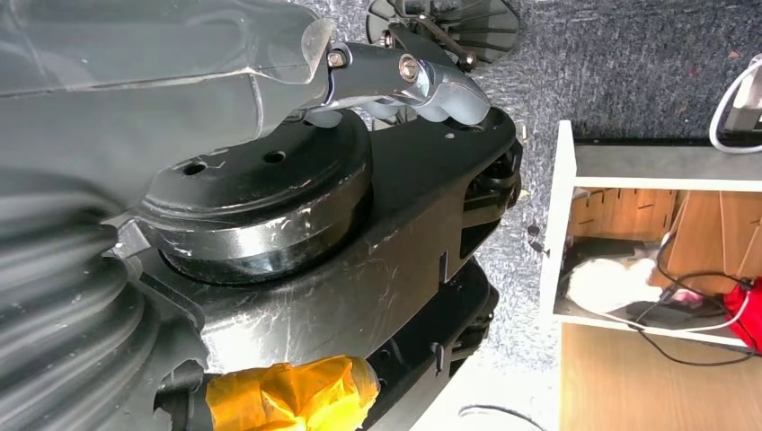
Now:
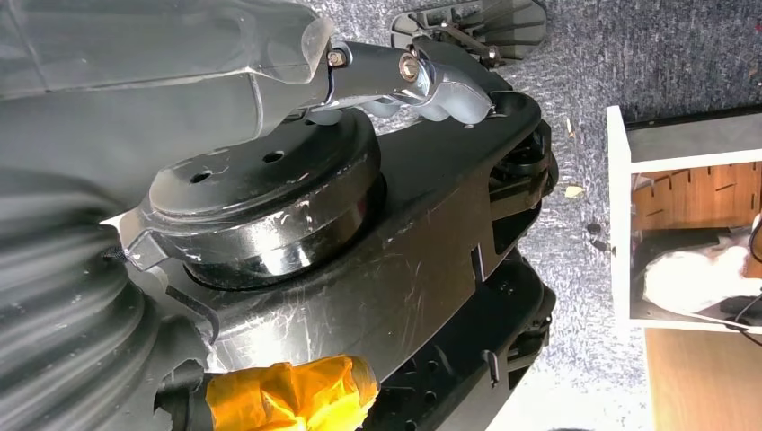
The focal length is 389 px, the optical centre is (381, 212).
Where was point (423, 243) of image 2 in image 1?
[402, 249]
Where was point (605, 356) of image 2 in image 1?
[524, 343]
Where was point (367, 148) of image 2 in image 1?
[365, 157]
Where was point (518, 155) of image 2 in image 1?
[491, 169]
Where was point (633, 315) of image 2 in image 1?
[555, 311]
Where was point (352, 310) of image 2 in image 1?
[332, 310]
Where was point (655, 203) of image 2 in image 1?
[588, 213]
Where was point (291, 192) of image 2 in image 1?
[293, 198]
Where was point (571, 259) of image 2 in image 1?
[508, 255]
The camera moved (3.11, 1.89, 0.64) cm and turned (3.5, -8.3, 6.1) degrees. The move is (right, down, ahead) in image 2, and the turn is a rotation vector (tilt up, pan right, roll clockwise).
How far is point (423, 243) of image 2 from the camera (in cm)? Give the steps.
Match in image 1: (402, 249)
Lens distortion: small
Corrected for the turn = (402, 249) rotated by (-3.5, 8.3, -6.1) degrees = (465, 269)
Shift in x = 465 − 423 = 42 px
Pixels from centre = 465 − 381 = 84 px
Depth = (focal length × move right − pixels from centre × move ahead) / shift = (389 × 3.11 − 84 × 0.64) / 42 = (1209.79 − 53.76) / 42 = 1156.03 / 42 = 27.5 cm
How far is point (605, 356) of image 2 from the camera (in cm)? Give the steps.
Match in image 1: (524, 343)
Lens distortion: small
Corrected for the turn = (524, 343) rotated by (-3.5, 8.3, -6.1) degrees = (612, 360)
Shift in x = 612 − 605 = 7 px, too small to triangulate
Depth by eye ≈ 139.5 cm
